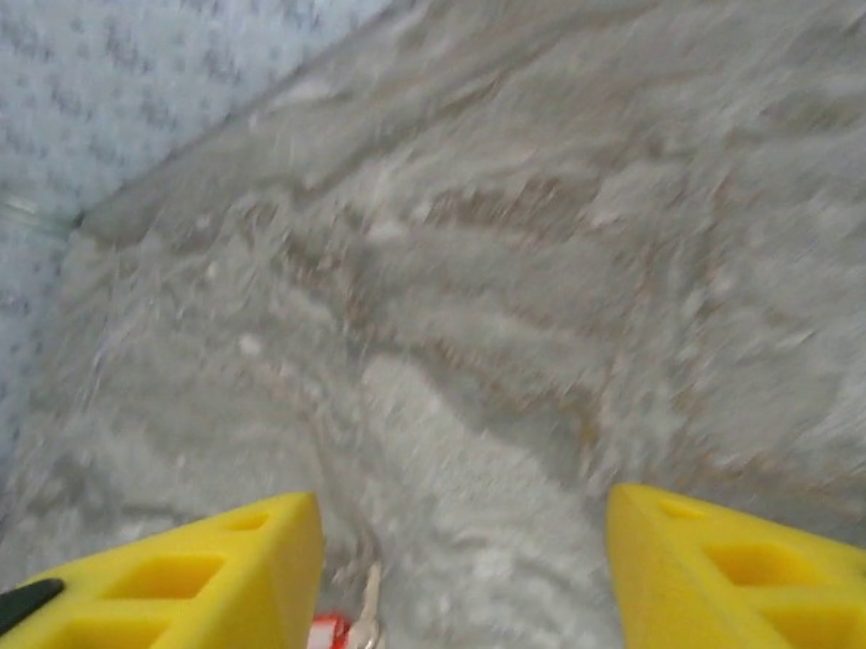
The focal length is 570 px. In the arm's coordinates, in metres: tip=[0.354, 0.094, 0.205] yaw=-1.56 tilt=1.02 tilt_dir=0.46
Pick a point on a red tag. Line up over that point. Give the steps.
Red tag: at (326, 620)
Spot straight below the gripper: (726, 538)
Gap right in the image ~ -0.229 m
Gap up in the image ~ -0.037 m
Image right, in the arm's axes = (cos(yaw), sin(yaw)) = (cos(-1.56), sin(-1.56)) = (0.011, -1.000)
Image up, in the arm's axes = (-sin(yaw), cos(yaw)) = (1.000, 0.011)
Move = gap right * image right + gap up * image up = -0.229 * (0.011, -1.000) + (-0.037) * (1.000, 0.011) = (-0.040, 0.229) m
New position = tip + move = (0.354, 0.094) + (-0.040, 0.229) = (0.314, 0.323) m
Distance to move = sqrt((-0.040)**2 + 0.229**2) = 0.232 m
Lined up already (within 0.02 m)? 0.232 >= 0.02, so no
